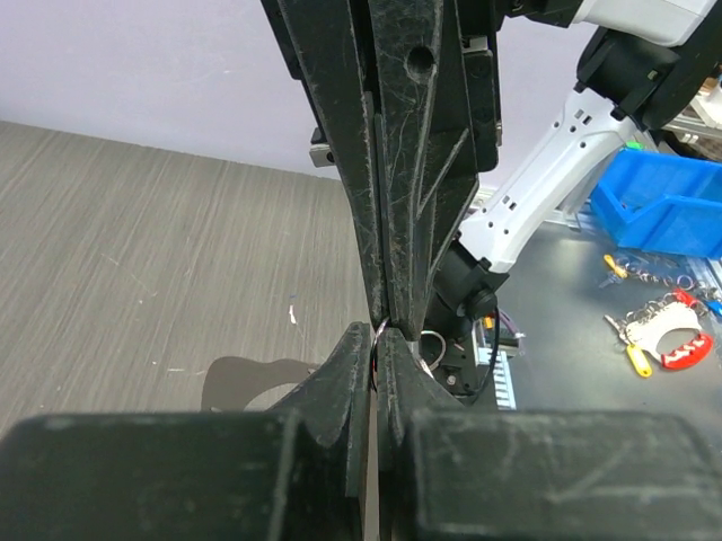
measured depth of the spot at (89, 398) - 19.8 in
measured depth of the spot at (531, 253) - 30.4 in
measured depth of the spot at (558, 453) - 1.3 in
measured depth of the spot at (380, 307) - 5.7 in
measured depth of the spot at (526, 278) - 28.7 in
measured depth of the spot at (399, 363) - 4.2 in
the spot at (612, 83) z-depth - 16.8 in
